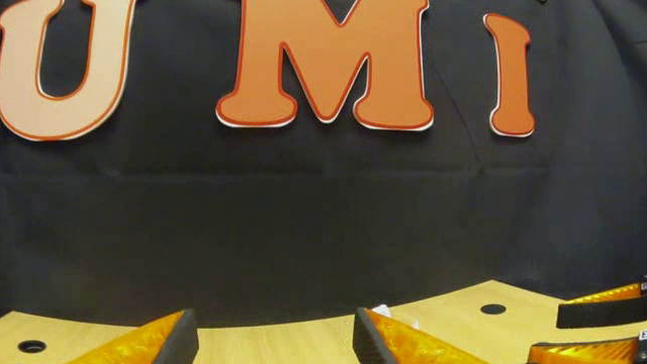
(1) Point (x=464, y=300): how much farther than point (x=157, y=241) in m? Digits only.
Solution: 0.205
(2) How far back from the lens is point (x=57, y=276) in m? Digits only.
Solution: 0.413
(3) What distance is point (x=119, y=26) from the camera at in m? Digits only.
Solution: 0.378
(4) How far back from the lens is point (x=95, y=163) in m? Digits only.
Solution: 0.409
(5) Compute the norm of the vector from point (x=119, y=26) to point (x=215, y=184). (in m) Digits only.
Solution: 0.336
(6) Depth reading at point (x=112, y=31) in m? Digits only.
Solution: 0.375
